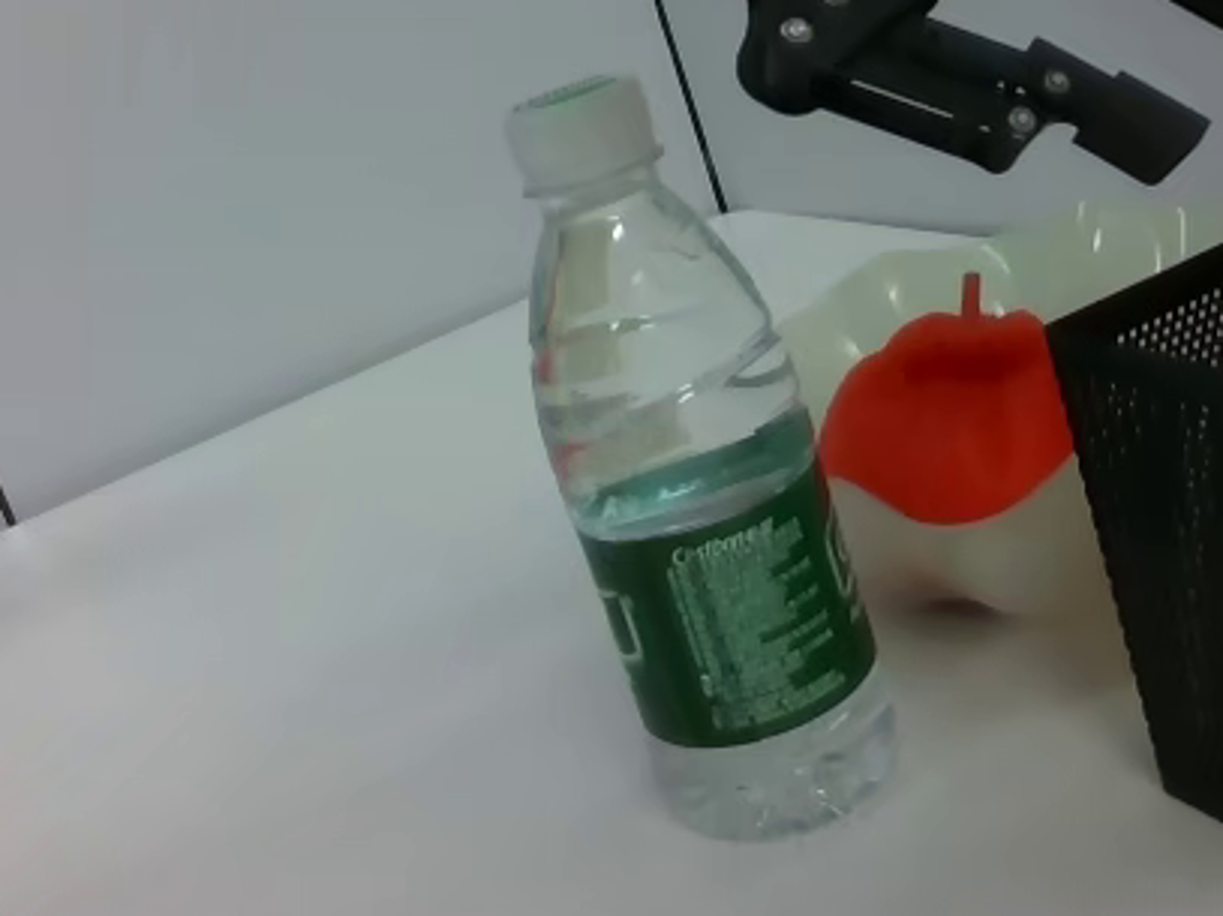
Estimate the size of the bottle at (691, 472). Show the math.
Physical size ≈ 17.8 cm
Opposite edges: (564, 88), (808, 826)
Size in the image = sqrt((808 - 564)^2 + (826 - 88)^2) = 777 px
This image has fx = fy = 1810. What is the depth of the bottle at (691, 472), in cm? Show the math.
Depth = focal length * physical size / size in the image = 1810 * 17.8 / 777 = 41.5 cm
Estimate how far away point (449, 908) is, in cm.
43.8
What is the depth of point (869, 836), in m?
0.41
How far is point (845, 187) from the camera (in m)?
0.91
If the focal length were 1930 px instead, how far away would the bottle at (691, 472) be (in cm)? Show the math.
Depth = focal length * physical size / size in the image = 1930 * 17.8 / 777 = 44.2 cm
